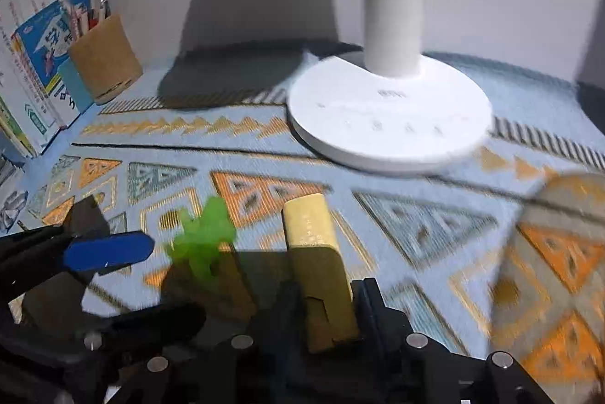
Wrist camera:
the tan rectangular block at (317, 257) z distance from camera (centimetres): 12.8
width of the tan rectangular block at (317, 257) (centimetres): 2.3
